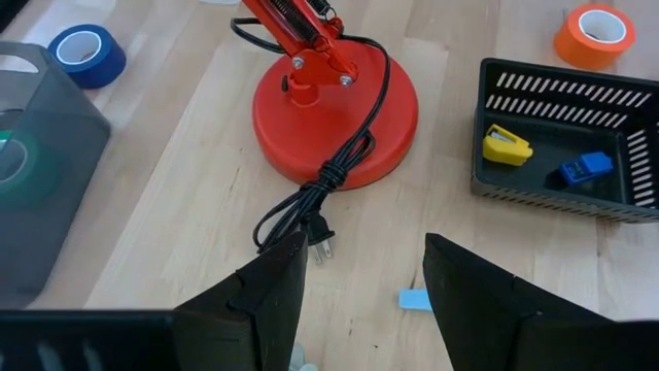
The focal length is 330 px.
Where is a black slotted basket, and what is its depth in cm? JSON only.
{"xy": [561, 139], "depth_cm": 29.7}
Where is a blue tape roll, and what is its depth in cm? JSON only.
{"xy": [88, 54], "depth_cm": 32.2}
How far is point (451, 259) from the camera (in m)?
0.09
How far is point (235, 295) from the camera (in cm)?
6.4
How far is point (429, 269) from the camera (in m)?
0.10
